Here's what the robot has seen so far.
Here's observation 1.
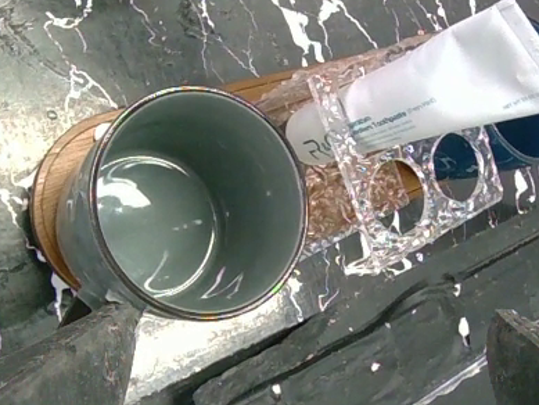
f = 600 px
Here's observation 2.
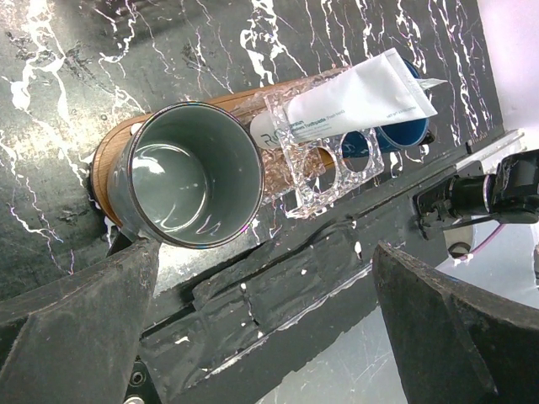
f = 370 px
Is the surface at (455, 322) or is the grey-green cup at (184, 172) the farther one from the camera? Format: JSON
{"result": "grey-green cup at (184, 172)"}

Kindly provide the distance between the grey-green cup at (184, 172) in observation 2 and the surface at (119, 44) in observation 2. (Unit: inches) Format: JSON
{"result_in": 5.0}

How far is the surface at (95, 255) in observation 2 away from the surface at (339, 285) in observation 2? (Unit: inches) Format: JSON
{"result_in": 10.7}

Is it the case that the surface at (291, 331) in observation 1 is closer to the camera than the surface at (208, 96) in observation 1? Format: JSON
{"result": false}

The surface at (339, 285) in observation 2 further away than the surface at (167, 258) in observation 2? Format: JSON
{"result": true}

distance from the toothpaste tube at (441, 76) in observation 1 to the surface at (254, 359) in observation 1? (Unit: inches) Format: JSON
{"result_in": 8.0}

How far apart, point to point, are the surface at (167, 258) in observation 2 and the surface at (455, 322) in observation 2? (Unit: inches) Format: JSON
{"result_in": 10.8}

